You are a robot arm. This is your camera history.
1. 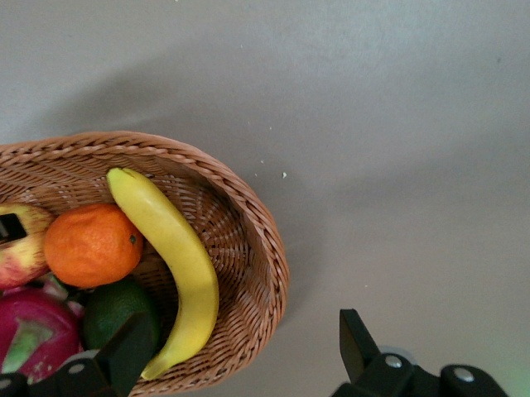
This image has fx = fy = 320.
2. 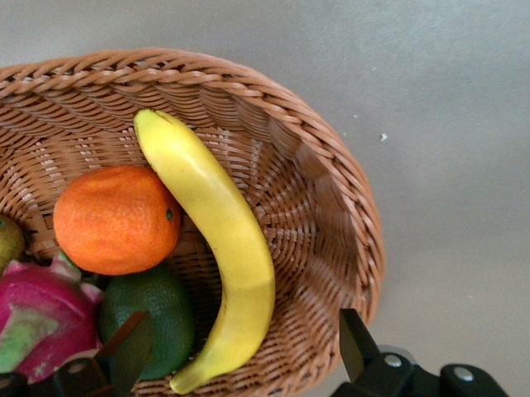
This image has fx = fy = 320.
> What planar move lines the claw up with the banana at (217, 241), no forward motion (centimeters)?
2.0 left, 2.9 up
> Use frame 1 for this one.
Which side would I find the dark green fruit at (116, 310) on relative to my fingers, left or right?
left
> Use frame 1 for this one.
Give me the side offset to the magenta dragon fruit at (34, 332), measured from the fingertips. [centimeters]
17.8 left
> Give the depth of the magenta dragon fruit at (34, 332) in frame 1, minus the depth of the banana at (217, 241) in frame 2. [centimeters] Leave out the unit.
5.6
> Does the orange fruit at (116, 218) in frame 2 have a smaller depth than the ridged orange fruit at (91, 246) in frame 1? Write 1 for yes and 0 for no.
1
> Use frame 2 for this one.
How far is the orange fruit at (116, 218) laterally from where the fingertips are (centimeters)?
7.6 left
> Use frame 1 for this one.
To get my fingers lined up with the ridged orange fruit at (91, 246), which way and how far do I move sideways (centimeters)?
12.8 left
